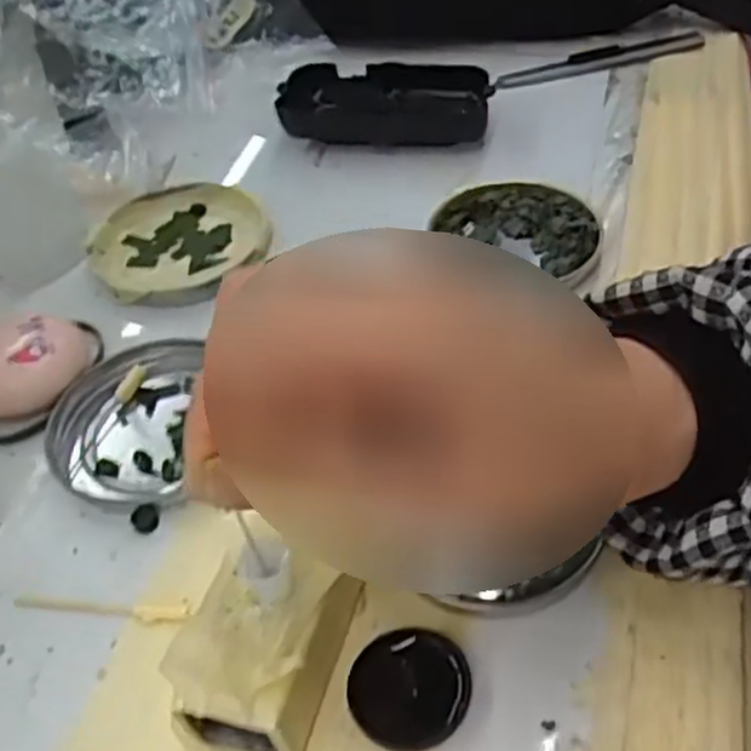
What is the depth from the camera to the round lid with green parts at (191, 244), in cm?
41.1
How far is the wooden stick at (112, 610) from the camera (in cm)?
28.5
